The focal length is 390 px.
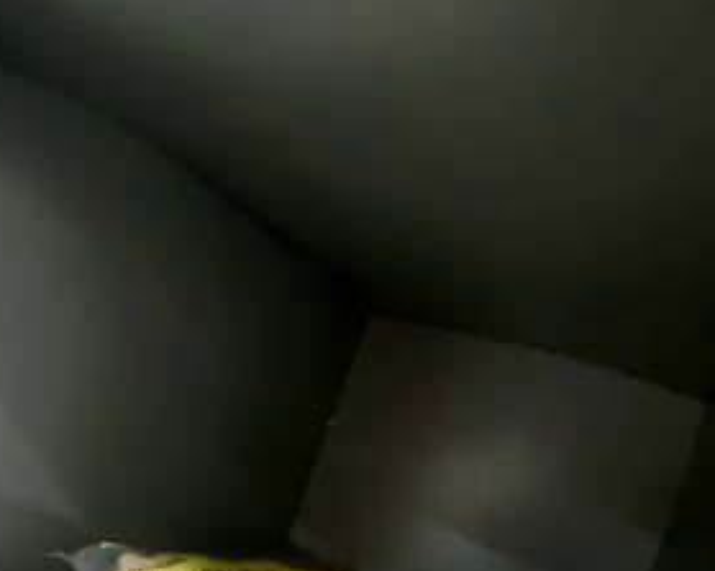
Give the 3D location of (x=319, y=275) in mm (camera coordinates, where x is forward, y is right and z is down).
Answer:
(311, -29, -8)

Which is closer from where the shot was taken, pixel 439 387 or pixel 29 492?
pixel 29 492

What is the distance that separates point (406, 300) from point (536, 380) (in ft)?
0.385

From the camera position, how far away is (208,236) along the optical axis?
0.701 ft

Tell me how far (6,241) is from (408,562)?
35.6 centimetres

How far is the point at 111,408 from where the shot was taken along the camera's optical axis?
0.159 metres

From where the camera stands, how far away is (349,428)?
353 millimetres

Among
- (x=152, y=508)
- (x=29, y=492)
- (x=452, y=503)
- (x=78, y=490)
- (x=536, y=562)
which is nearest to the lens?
(x=29, y=492)

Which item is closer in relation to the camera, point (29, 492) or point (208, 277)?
point (29, 492)

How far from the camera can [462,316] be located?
304mm

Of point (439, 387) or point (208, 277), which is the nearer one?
point (208, 277)

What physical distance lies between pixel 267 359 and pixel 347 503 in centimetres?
16.7

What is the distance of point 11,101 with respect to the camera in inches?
4.63

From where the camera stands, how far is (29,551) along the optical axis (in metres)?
0.112

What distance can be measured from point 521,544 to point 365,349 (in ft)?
0.703

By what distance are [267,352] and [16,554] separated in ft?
0.671

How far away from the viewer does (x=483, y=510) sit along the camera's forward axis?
0.911ft

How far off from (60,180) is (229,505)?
242 mm

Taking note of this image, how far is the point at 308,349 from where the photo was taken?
310mm

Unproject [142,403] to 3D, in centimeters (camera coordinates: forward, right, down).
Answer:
(17.6, -11.2, 5.8)

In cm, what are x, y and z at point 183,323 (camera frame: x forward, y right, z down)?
(20.0, -9.4, 1.7)

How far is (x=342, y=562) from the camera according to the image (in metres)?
0.302

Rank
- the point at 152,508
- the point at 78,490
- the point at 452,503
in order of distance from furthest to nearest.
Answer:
the point at 452,503 > the point at 152,508 > the point at 78,490
